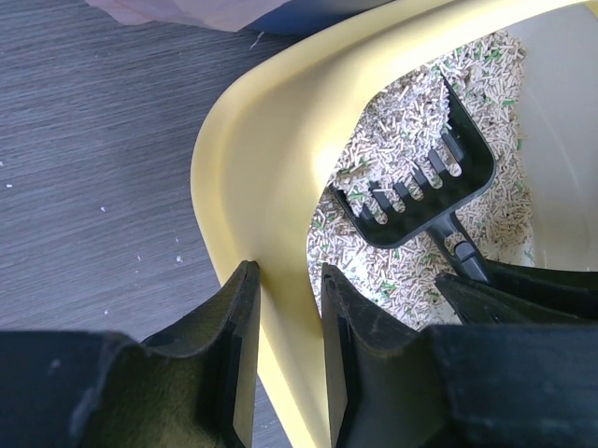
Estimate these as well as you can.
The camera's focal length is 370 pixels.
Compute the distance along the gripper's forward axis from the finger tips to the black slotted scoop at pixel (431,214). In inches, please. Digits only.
3.3
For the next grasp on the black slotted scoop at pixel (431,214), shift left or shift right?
right
